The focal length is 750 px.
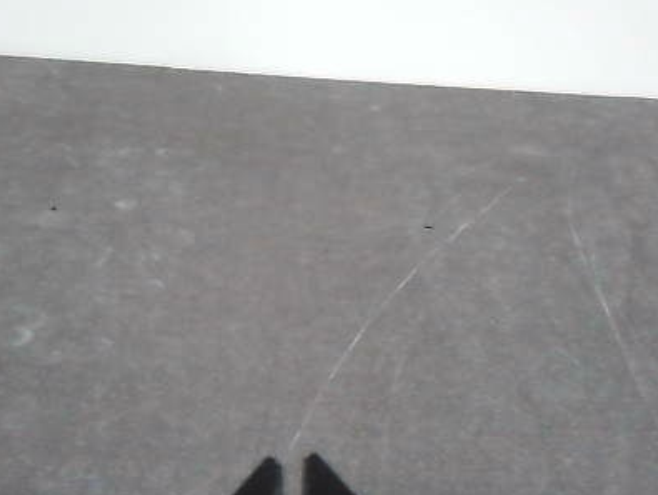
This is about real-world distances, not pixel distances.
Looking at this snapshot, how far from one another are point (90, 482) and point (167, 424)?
0.040 m

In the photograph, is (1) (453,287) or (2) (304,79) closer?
(1) (453,287)

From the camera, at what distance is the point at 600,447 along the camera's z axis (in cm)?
31.1

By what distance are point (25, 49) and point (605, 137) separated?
501 millimetres

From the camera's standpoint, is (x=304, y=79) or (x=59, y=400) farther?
(x=304, y=79)

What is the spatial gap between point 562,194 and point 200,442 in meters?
0.346

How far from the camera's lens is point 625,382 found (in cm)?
35.2

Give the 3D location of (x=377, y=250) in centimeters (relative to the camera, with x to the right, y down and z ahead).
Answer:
(2.8, 0.2, 43.5)

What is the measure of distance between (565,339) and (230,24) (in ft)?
1.376

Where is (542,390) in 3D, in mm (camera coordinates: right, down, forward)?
(95, 65, 339)

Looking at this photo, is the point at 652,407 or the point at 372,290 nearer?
the point at 652,407

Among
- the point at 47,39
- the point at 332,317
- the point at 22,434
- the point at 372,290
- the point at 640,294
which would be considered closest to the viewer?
the point at 22,434

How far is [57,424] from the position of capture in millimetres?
284

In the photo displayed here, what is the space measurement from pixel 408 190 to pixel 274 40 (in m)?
0.234

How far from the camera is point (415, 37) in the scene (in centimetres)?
68.3

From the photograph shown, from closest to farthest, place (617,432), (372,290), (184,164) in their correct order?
(617,432)
(372,290)
(184,164)

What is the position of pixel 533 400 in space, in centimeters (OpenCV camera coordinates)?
(9.0, 6.8, 33.2)

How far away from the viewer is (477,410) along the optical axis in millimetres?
321

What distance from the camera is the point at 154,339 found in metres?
0.338

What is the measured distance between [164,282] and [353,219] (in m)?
0.137

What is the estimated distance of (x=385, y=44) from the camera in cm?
68.3

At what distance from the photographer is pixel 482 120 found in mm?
653

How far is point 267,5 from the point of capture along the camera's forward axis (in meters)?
0.654
